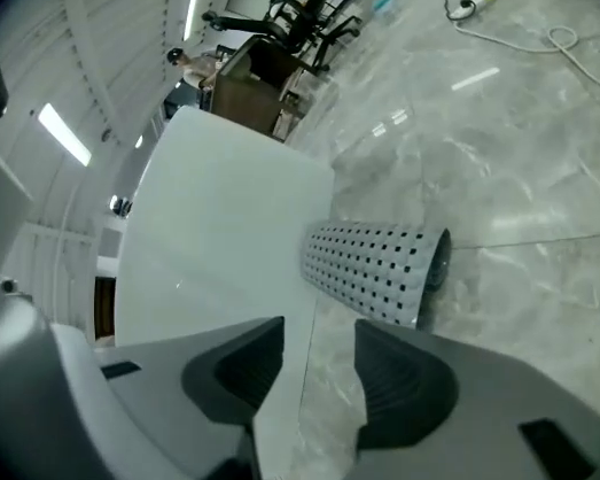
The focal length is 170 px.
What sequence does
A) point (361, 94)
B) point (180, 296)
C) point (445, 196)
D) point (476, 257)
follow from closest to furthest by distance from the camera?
point (476, 257), point (445, 196), point (180, 296), point (361, 94)

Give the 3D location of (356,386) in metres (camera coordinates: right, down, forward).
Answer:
(0.127, 0.358, 0.336)

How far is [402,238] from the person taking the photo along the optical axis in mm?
245

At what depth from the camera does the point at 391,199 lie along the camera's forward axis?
1.213 ft

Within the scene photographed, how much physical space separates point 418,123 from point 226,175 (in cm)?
52.3

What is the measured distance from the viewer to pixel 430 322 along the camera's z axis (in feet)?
0.778

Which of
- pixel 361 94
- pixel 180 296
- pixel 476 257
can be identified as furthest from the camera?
pixel 361 94

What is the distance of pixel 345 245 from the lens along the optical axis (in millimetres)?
357

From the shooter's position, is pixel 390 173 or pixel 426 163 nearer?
pixel 426 163

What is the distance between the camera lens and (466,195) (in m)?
0.218

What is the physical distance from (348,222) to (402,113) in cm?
36.7

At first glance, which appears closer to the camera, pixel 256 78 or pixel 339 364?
pixel 339 364

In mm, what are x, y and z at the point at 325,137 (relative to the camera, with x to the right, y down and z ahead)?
(120, -521, 784)

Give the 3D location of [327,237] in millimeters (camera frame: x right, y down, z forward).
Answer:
(68, -7, 422)

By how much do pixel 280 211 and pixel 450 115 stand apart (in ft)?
1.668

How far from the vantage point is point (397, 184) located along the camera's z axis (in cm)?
36.0

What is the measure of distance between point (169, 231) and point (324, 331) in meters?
0.497

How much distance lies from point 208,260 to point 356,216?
0.410 meters

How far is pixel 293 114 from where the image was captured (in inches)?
48.07

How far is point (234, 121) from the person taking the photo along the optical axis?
51.93 inches

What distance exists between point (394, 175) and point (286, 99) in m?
2.155

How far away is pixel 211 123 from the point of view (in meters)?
0.417
